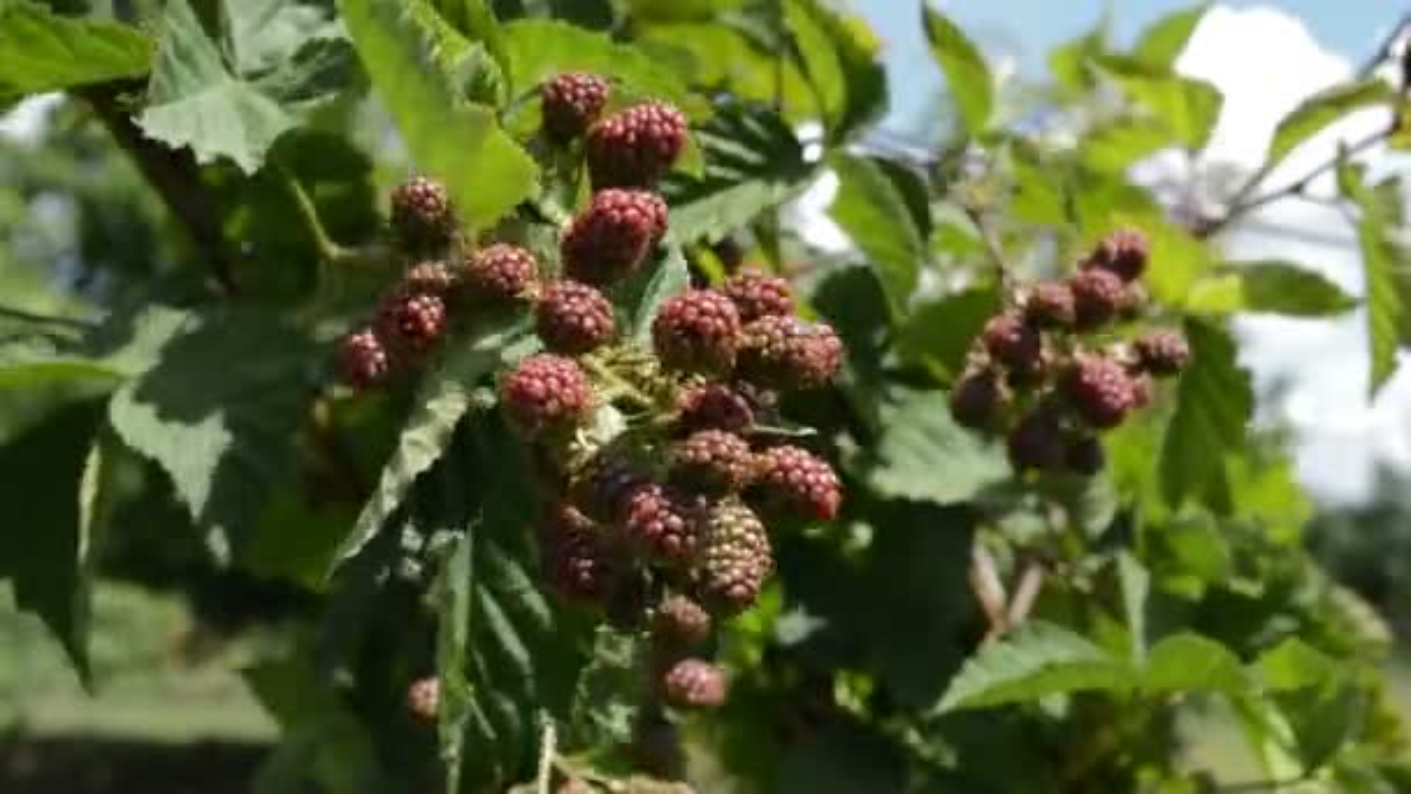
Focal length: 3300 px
Is the unripe red blackberry at (790,354) more than 3.1 cm wide, edge to edge? (Y/N) -> N
whats closer to the camera the blackberry cluster at (1068,363) or the green leaf at (428,430) -> The green leaf
